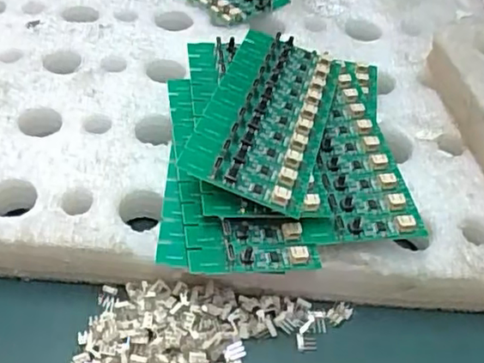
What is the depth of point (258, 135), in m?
0.317
